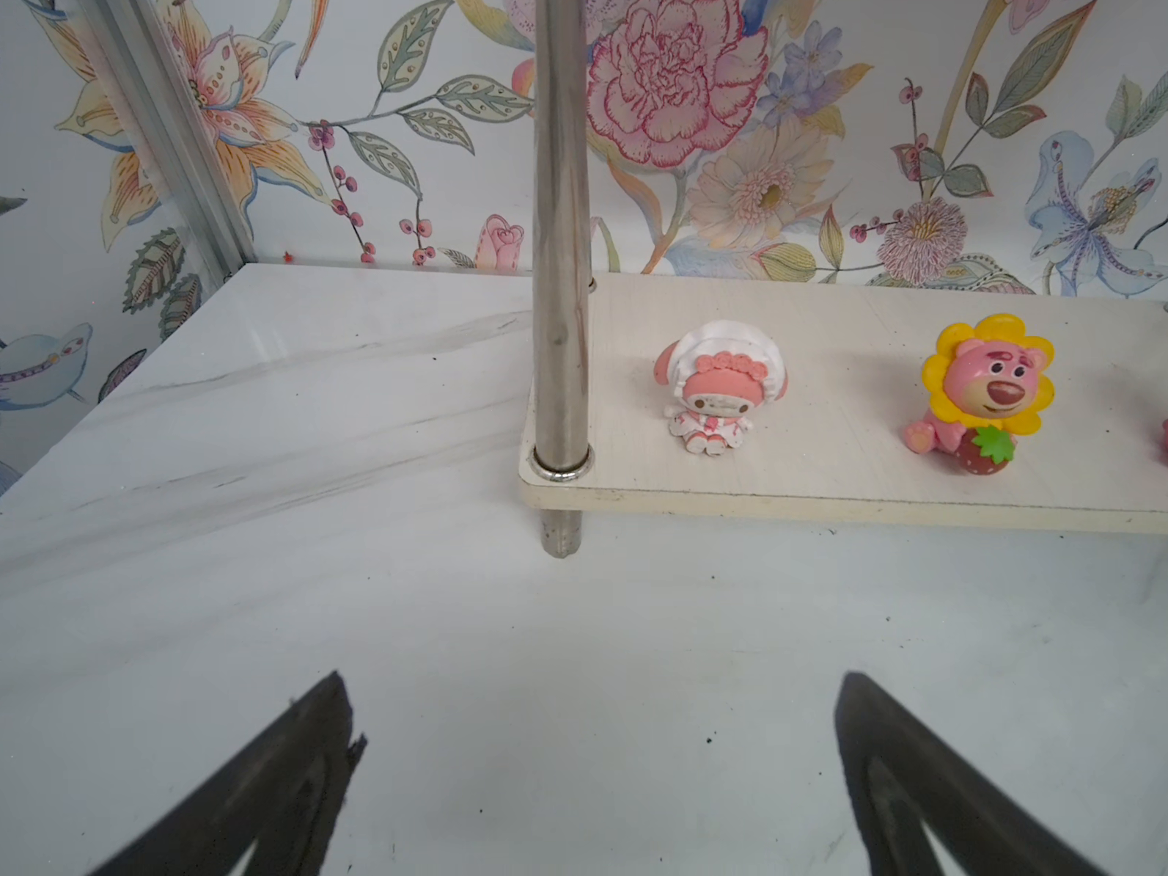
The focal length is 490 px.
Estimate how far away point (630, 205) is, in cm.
50.3
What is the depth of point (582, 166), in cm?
15.0
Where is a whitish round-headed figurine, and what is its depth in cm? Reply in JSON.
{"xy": [722, 370], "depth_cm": 21.0}
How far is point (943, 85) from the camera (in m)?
0.442
